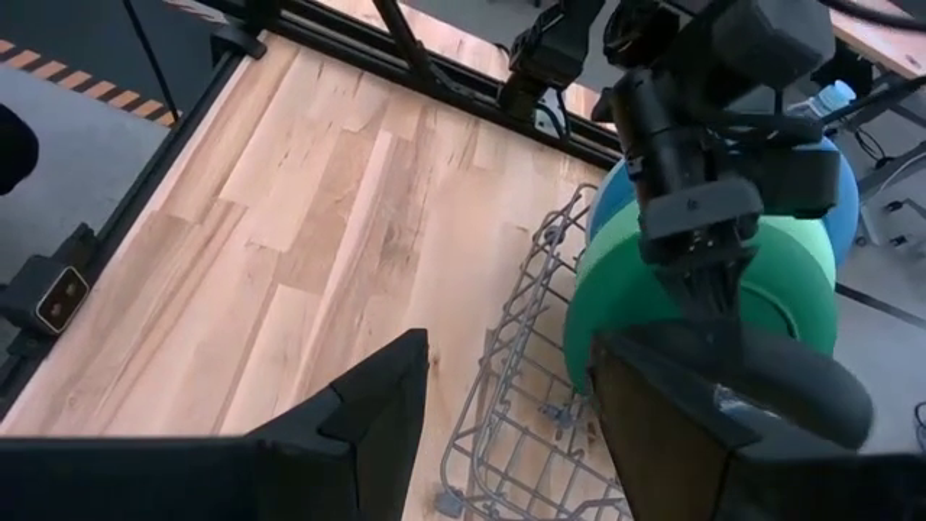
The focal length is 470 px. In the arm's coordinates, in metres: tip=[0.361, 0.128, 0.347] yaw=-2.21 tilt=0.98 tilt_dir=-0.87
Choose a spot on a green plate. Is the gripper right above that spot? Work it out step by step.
Green plate: pixel (786, 297)
Where the gripper would land: (334, 508)
Offset right in the picture ≈ 0.311 m
Offset up in the picture ≈ 0.139 m
Picture right, in the arm's axes = (cos(yaw), sin(yaw)) = (cos(-2.21), sin(-2.21)) = (-0.597, -0.803)
Picture up, in the arm's axes = (-sin(yaw), cos(yaw)) = (0.803, -0.597)
Move = offset right × picture right + offset up × picture up = 0.311 × (-0.597, -0.803) + 0.139 × (0.803, -0.597) = (-0.074, -0.333) m
Goal = tip + move = (0.361, 0.128) + (-0.074, -0.333) = (0.287, -0.205) m
Distance to move = √((-0.074)² + (-0.333)²) = 0.341 m
Lined up (within 0.02 m)? 0.341 ≥ 0.02, so no
